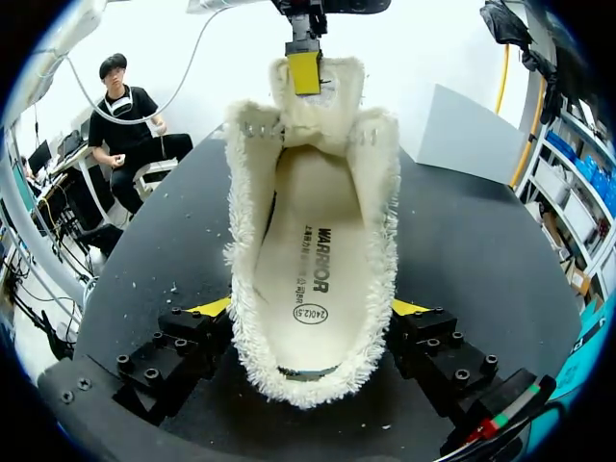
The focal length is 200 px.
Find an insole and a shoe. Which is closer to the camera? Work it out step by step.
Insole: at (311, 278), depth ≈ 10.6 cm
Shoe: at (313, 161), depth ≈ 13.7 cm
Compare the depths: 10.6 < 13.7
Closer to the camera: insole
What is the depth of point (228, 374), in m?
0.09
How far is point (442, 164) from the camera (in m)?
0.29
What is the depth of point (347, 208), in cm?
12.7
